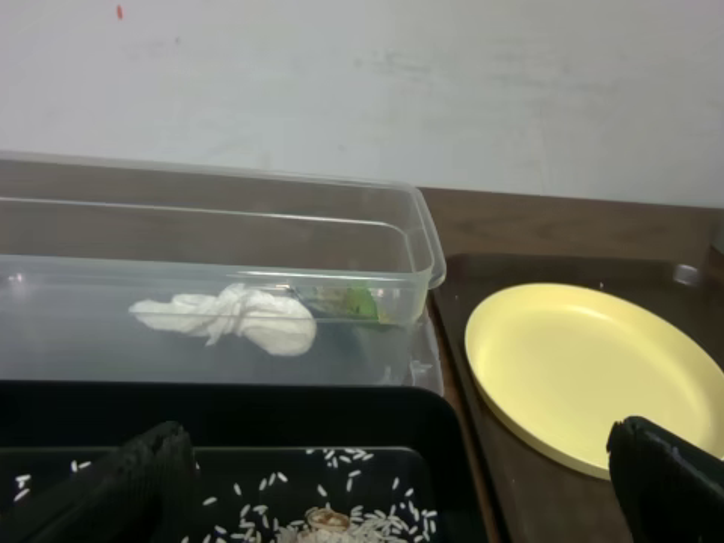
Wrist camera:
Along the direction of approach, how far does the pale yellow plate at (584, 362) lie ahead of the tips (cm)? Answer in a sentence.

To be level with the pale yellow plate at (584, 362), the gripper must still advance 22.8 centimeters.

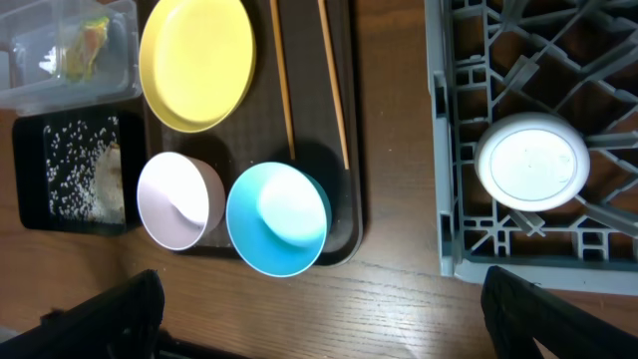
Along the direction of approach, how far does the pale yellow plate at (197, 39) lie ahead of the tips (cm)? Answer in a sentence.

To be level with the pale yellow plate at (197, 39), the gripper must still advance 37.4 centimeters.

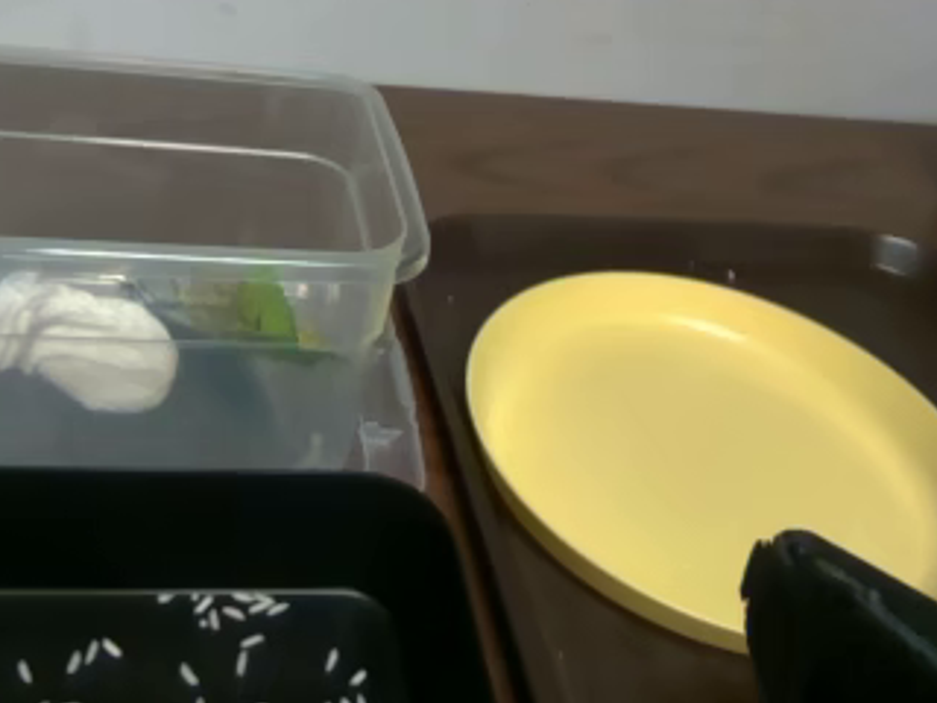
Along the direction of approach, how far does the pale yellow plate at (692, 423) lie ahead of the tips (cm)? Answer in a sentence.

To be level with the pale yellow plate at (692, 423), the gripper must still advance 22.9 centimeters.

